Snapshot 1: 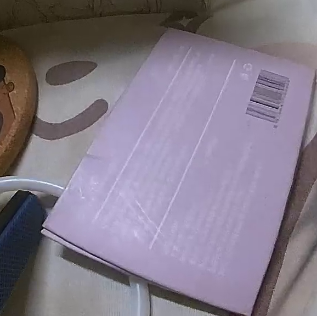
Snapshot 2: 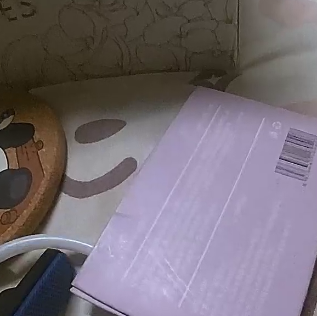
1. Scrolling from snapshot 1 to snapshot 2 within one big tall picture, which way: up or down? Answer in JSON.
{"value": "up"}
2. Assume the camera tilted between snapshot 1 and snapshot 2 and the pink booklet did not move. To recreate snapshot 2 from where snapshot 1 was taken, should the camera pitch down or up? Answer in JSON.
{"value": "up"}
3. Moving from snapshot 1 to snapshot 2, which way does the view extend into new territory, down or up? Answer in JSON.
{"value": "up"}
